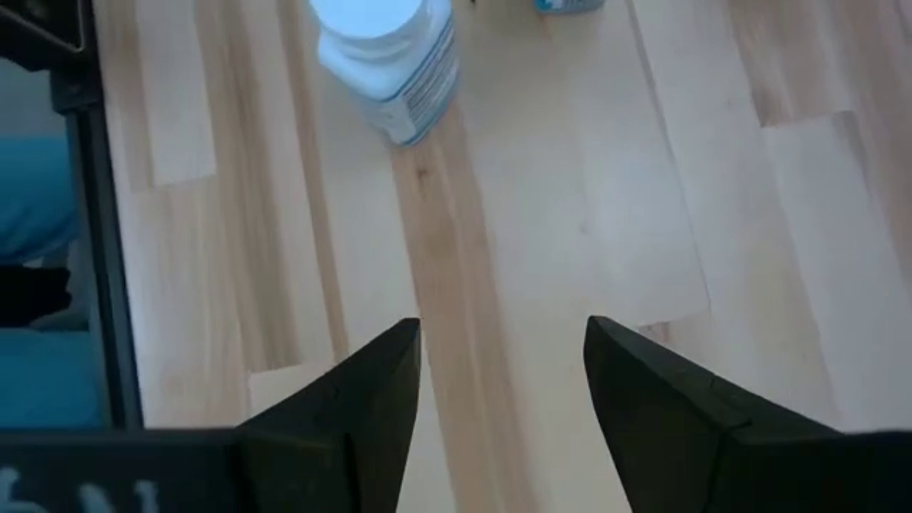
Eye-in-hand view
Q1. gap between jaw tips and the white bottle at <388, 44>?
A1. 10.1 centimetres

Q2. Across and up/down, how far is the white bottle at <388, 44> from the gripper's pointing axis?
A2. left: 3.4 centimetres, up: 6.8 centimetres

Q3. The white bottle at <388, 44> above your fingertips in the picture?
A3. yes

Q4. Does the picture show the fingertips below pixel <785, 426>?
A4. no

